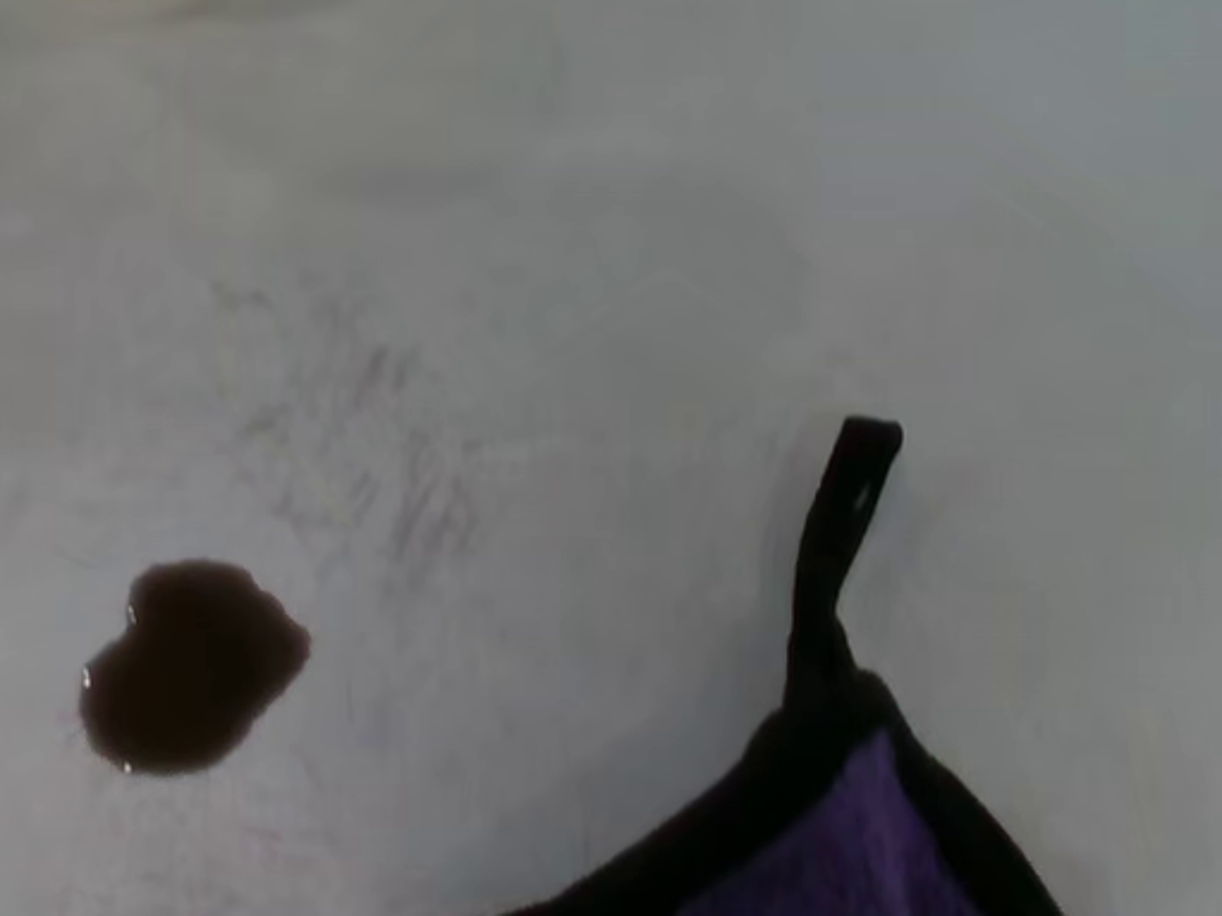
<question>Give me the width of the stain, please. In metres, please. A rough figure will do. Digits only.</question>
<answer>0.04</answer>
